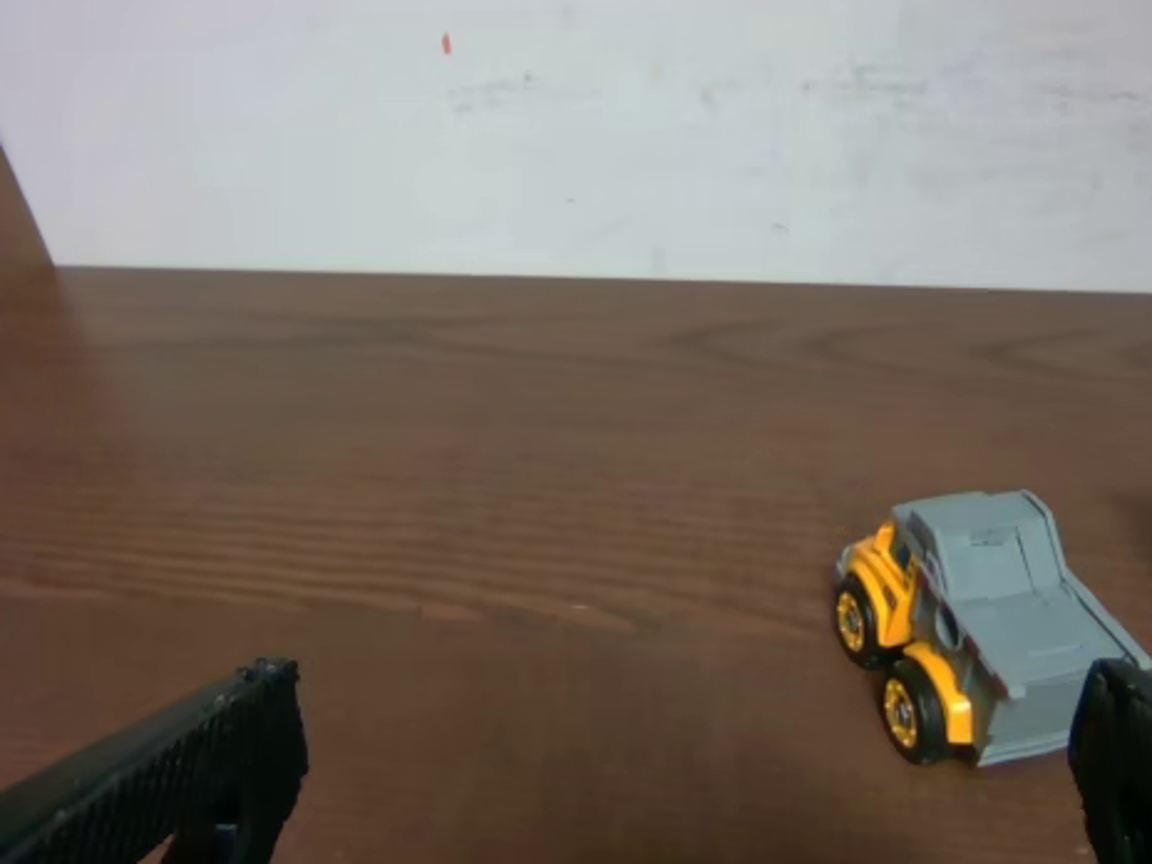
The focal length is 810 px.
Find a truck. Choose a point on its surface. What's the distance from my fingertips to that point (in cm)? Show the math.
Where the fingertips would meet: at (668, 703), depth ≈ 9.5 cm
Truck: at (972, 614), depth ≈ 24.6 cm
Forward = object depth - fingertip depth = 24.6 - 9.5 = 15.1 cm
Right of the fingertips ≈ 9.1 cm
Down from the fingertips ≈ 2.6 cm
Total distance = √(forward² + right² + down²) = √(15.1² + 9.1² + 2.6²) = 17.8 cm
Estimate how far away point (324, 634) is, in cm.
32.4
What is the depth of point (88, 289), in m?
0.624
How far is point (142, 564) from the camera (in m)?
0.359
